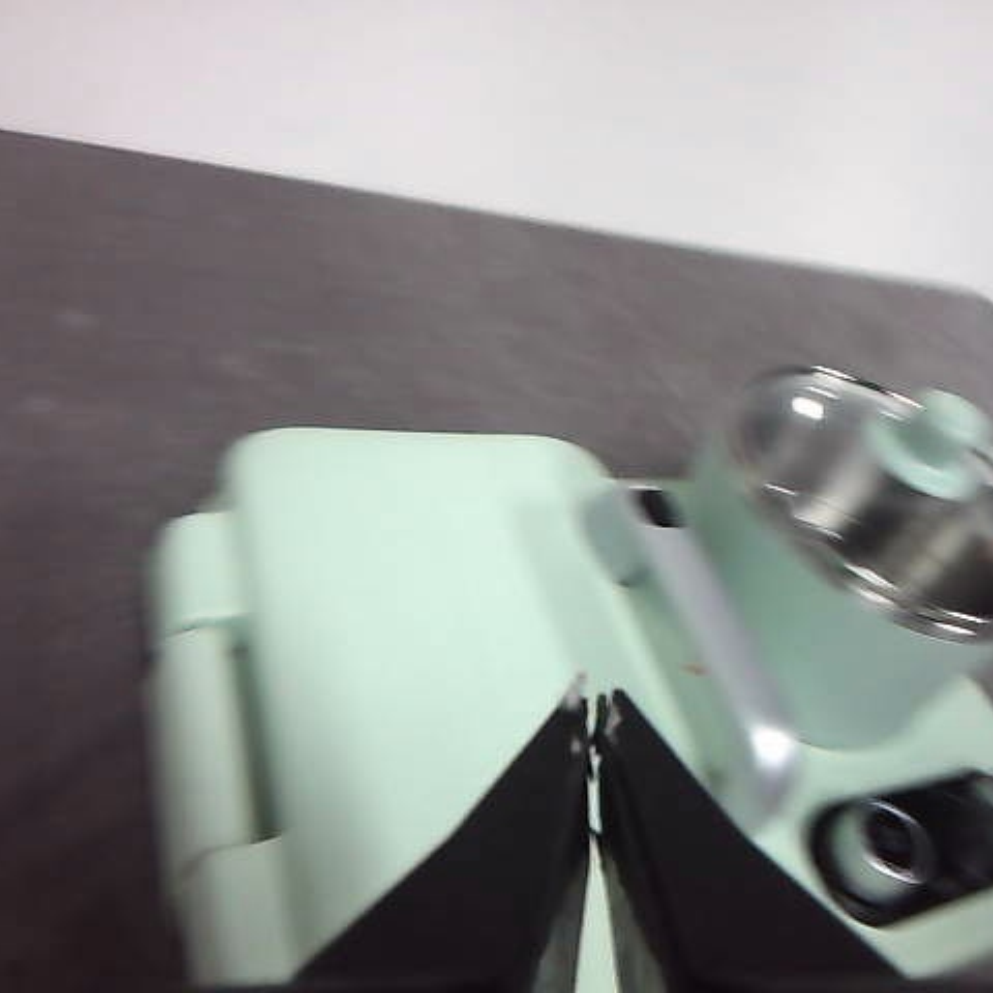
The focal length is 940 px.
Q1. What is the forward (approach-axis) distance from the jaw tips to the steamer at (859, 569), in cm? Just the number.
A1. 21.7

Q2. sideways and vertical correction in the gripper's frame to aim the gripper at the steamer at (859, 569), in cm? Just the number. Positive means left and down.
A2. -9.8, 7.8

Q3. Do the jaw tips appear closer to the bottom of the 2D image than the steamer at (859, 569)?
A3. yes

